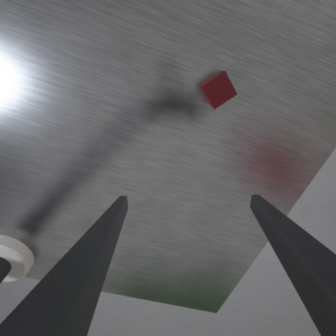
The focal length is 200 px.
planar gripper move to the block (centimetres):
right 3.5, up 7.0
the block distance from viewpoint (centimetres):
20.6
